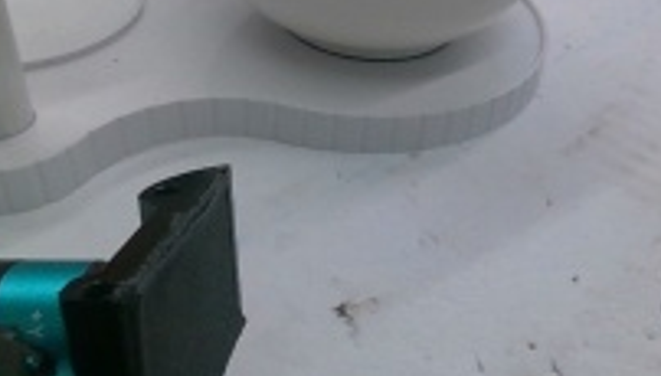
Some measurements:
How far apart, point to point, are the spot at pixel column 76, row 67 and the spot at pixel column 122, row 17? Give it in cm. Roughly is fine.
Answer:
About 4 cm
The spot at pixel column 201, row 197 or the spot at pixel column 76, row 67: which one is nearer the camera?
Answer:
The spot at pixel column 201, row 197
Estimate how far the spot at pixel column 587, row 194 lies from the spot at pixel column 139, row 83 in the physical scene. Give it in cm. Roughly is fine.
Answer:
About 16 cm
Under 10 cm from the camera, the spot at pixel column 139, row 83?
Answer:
No
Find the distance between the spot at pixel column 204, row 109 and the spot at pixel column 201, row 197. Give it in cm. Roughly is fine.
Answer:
About 15 cm
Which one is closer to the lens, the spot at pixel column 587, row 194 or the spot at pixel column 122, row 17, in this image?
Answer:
The spot at pixel column 587, row 194
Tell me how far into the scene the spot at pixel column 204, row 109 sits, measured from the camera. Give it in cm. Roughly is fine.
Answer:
About 24 cm
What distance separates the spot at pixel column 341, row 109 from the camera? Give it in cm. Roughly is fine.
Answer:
About 25 cm
